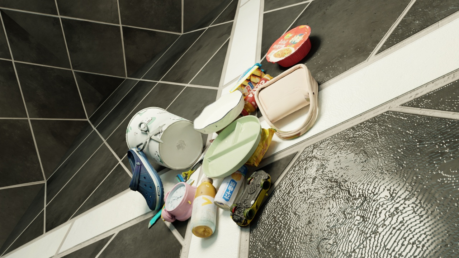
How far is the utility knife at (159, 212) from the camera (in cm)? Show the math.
Edges: (193, 179), (147, 228)
Real size across the line of sight ~ 22.9 cm
Size in pixels = sqrt((193 - 147)**2 + (228 - 179)**2) = 67 px
Focal length ~ 330 px
Depth = focal length * real size / size in pixels = 330 * 22.9 / 67 = 112.8 cm
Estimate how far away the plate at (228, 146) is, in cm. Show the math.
Edges: (205, 174), (259, 120)
Real size across the line of sight ~ 23.0 cm
Size in pixels = sqrt((259 - 205)**2 + (174 - 120)**2) = 76 px
Depth = focal length * real size / size in pixels = 330 * 23.0 / 76 = 99.9 cm
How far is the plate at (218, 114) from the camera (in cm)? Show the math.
Edges: (194, 129), (243, 95)
Real size across the line of sight ~ 20.4 cm
Size in pixels = sqrt((243 - 194)**2 + (129 - 95)**2) = 60 px
Depth = focal length * real size / size in pixels = 330 * 20.4 / 60 = 112.2 cm
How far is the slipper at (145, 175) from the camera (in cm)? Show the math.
Edges: (127, 152), (161, 206)
Real size across the line of sight ~ 22.5 cm
Size in pixels = sqrt((161 - 127)**2 + (206 - 152)**2) = 64 px
Depth = focal length * real size / size in pixels = 330 * 22.5 / 64 = 116.0 cm
